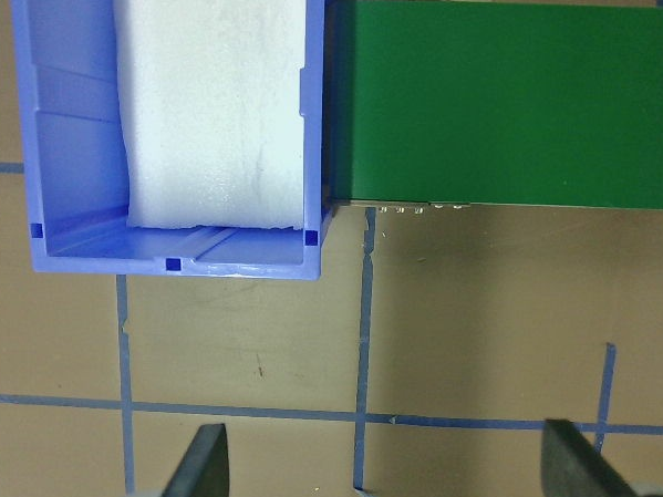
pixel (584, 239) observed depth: 48cm
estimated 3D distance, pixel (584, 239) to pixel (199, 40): 39cm
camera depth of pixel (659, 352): 49cm
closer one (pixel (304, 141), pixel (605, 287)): pixel (304, 141)
